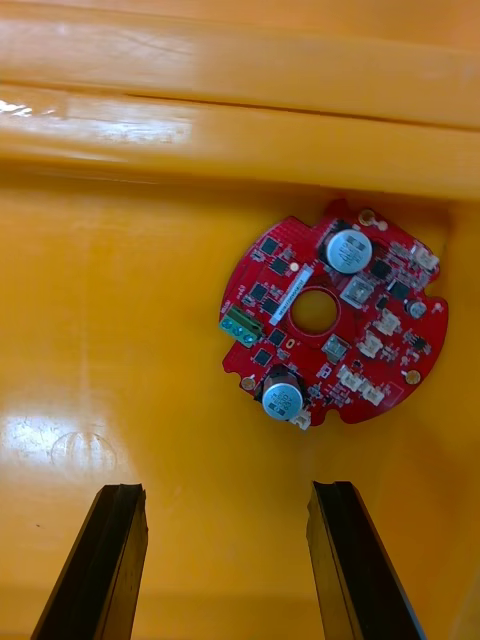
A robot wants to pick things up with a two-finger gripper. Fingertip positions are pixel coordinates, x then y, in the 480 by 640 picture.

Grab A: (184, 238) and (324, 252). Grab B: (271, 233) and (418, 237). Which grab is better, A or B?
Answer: B

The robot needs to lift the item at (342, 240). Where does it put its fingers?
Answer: [[329, 295], [357, 199]]

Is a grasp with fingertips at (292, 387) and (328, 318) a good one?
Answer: No

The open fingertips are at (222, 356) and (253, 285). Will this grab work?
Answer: Yes

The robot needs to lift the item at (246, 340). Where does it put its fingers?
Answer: [[219, 351], [263, 293]]

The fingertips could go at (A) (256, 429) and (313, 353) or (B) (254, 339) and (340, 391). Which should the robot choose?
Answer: A

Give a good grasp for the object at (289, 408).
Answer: [[256, 427], [307, 351]]

